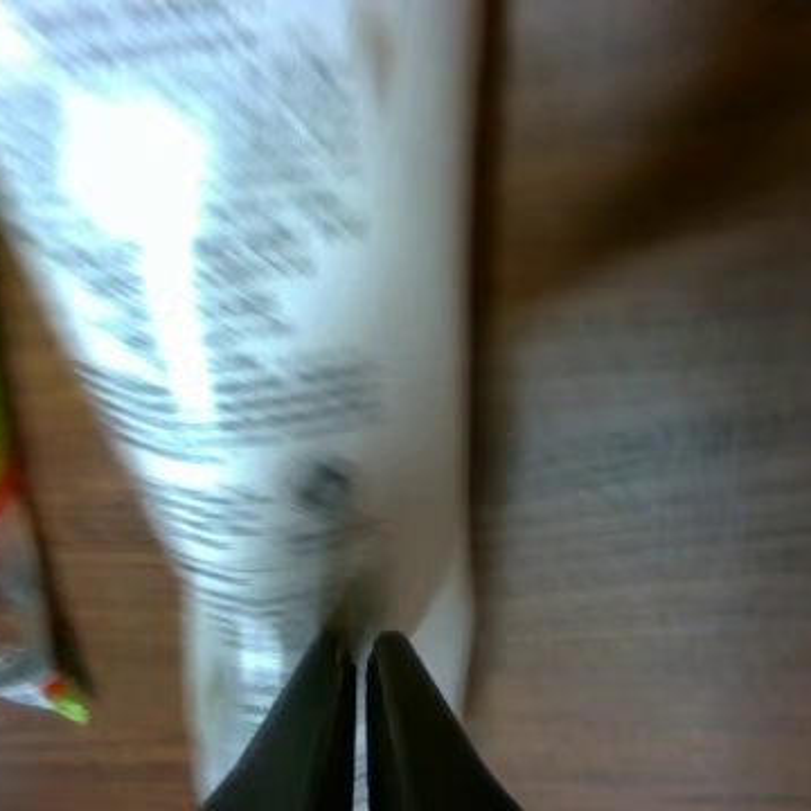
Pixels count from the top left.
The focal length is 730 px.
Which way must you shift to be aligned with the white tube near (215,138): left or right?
Left.
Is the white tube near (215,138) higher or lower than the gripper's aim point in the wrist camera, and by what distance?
Up by 6.4 centimetres.
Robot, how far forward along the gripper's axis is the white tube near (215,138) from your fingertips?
Approx. 1.3 centimetres.
